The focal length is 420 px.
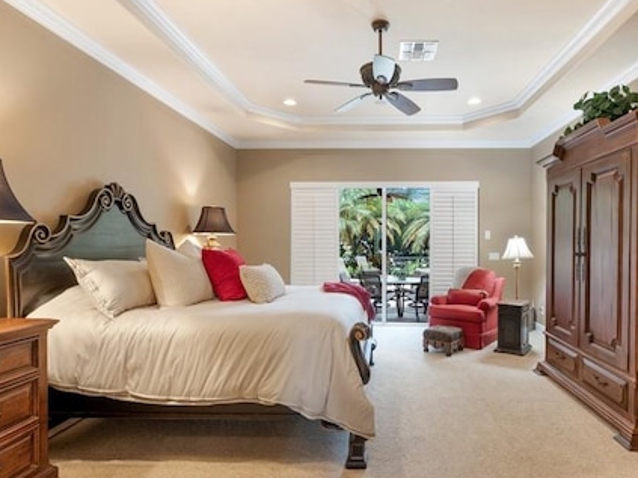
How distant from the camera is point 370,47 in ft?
12.2

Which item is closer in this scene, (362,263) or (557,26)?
(557,26)

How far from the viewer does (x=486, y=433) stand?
104 inches

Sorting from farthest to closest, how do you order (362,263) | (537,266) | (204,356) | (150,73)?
1. (362,263)
2. (537,266)
3. (150,73)
4. (204,356)

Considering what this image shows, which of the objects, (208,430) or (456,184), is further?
(456,184)

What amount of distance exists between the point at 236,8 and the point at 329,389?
109 inches

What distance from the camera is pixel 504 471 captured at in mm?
2171

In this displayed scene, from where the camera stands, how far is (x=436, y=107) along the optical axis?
5221 mm

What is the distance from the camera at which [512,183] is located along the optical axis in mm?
6170

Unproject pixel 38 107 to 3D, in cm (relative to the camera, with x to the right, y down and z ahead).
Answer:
(-183, -86, 313)

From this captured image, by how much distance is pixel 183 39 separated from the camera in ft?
12.4

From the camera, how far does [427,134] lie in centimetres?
608

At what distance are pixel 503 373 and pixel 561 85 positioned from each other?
288cm

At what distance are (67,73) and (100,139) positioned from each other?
54 centimetres

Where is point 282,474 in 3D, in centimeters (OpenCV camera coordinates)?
(-19, 131, 234)

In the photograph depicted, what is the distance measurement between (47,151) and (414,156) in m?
4.67

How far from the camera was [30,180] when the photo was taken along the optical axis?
309 cm

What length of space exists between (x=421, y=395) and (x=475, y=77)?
127 inches

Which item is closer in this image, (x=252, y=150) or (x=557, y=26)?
(x=557, y=26)

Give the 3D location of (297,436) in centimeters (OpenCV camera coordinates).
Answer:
(-12, 131, 279)

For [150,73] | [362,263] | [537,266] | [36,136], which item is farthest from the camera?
[362,263]

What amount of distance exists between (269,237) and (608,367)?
16.6ft

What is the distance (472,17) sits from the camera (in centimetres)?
312
